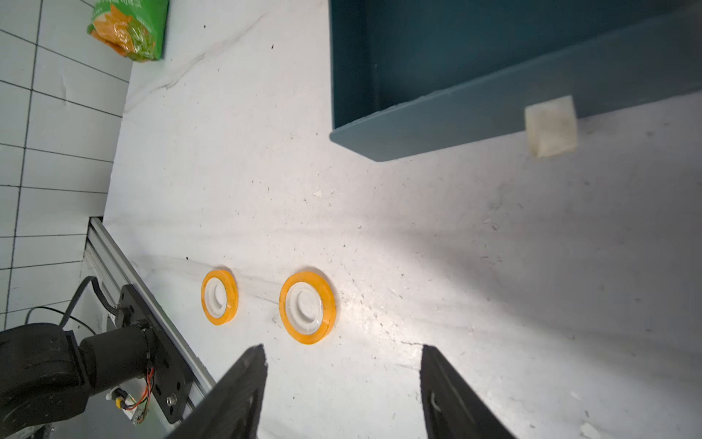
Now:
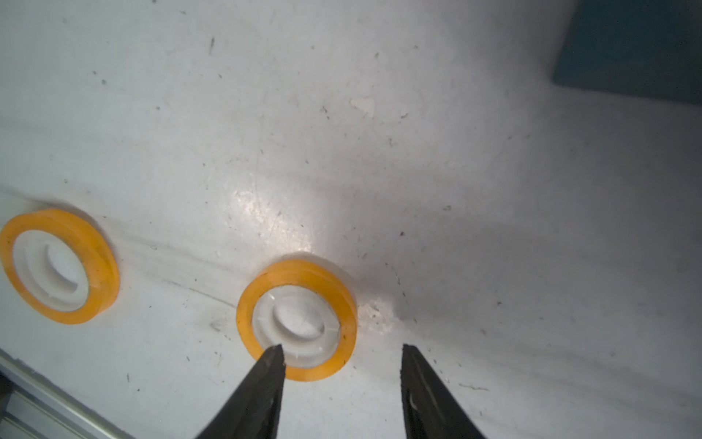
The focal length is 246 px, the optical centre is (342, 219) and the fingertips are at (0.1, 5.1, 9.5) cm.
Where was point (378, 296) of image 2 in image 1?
[342, 284]
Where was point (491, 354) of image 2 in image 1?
[412, 313]
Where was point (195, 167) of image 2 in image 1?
[264, 237]
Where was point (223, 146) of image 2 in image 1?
[273, 225]
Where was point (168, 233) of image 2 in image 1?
[255, 270]
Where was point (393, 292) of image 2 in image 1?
[348, 280]
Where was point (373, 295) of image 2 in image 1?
[339, 284]
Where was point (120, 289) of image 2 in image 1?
[238, 305]
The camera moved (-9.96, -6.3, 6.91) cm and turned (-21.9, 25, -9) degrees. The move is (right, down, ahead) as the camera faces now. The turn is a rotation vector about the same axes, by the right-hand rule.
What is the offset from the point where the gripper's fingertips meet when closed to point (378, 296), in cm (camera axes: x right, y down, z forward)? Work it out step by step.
In image 1: (342, 284)
Lens distortion: small
Without the rotation = (342, 284) rotated by (21.9, -25, 9) degrees = (224, 179)
Disparity in x = 224 - 378 = -154 px
Pixels from centre = 224 - 342 = -118 px
Depth = (focal length * move right - pixels from centre * move ahead) / disparity = (246 * (-9.96) - (-118) * 6.91) / (-154) = (-2450.16 - (-815.38)) / (-154) = -1634.78 / (-154) = 10.6 cm
Right of the camera: about 1.6 cm
Down from the camera: about 3.1 cm
Offset = (right, down, depth) - fingertips = (1.6, 3.1, 10.6) - (0.1, 5.1, 9.5) = (1.5, -2.0, 1.1) cm
Is that point where the fingertips would close? no
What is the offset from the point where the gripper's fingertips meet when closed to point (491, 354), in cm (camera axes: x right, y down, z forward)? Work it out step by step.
In image 1: (412, 313)
Lens distortion: small
Without the rotation = (412, 313) rotated by (21.9, -25, 9) degrees = (294, 214)
Disparity in x = 294 - 491 = -197 px
Pixels from centre = 294 - 342 = -48 px
Depth = (focal length * move right - pixels from centre * move ahead) / disparity = (246 * (-9.96) - (-48) * 6.91) / (-197) = (-2450.16 - (-331.68)) / (-197) = -2118.48 / (-197) = 10.8 cm
Right of the camera: about 6.6 cm
Down from the camera: about 5.5 cm
Offset = (right, down, depth) - fingertips = (6.6, 5.5, 10.8) - (0.1, 5.1, 9.5) = (6.5, 0.4, 1.3) cm
Is that point where the fingertips would close? no
